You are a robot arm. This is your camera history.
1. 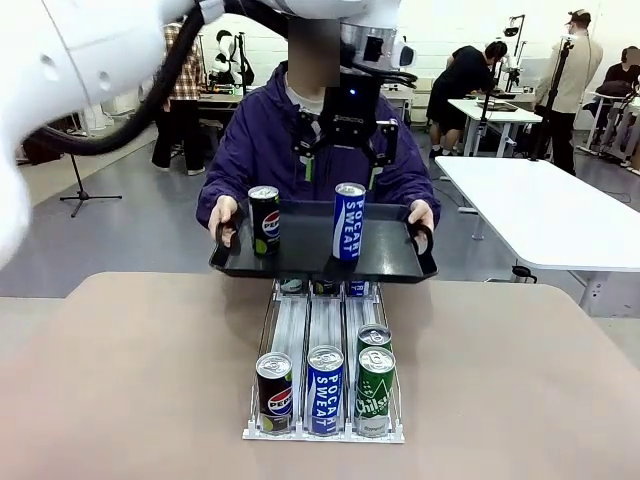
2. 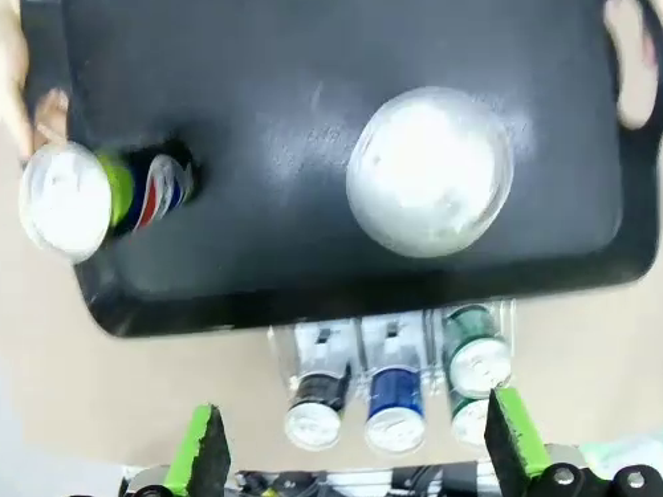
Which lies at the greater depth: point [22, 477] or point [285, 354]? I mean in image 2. point [22, 477]
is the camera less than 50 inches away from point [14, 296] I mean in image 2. yes
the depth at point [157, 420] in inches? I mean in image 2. 23.0
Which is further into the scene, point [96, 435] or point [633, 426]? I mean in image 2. point [96, 435]
